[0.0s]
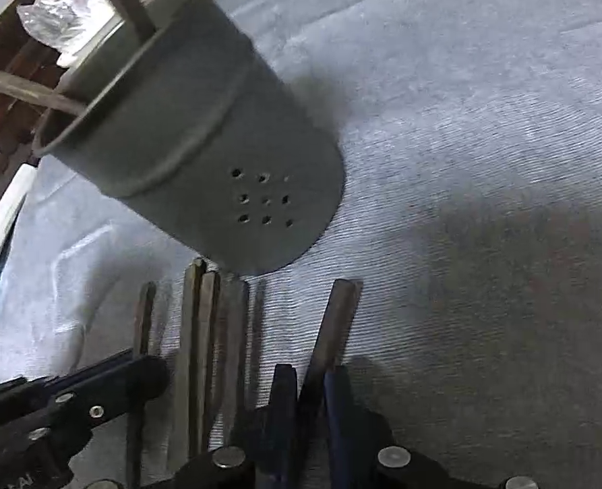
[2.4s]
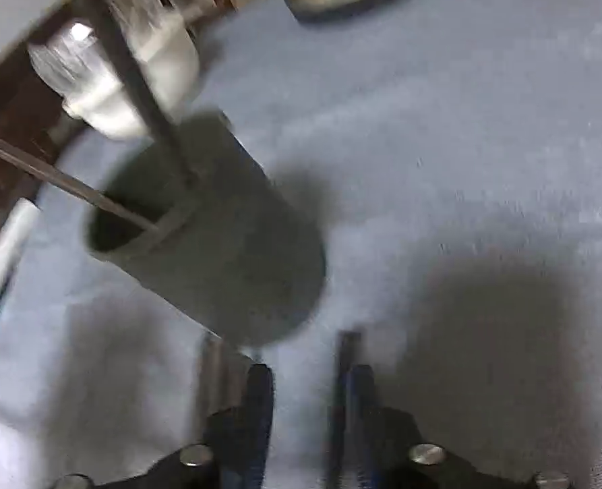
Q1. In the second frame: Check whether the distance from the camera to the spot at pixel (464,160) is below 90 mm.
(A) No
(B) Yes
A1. A

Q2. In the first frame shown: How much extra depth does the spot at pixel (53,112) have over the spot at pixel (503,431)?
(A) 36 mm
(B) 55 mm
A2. A

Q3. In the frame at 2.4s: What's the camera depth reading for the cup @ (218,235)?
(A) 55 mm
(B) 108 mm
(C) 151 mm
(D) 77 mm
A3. C

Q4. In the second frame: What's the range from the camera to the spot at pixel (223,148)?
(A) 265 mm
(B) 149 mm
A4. B

